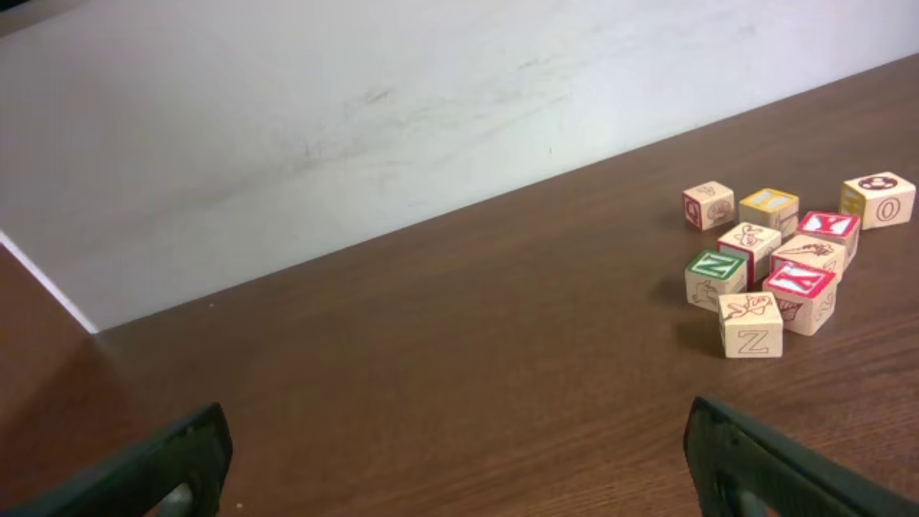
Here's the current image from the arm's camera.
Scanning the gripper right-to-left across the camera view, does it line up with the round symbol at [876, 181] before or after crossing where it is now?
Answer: Before
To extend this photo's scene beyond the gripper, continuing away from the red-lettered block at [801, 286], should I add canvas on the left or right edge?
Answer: Left
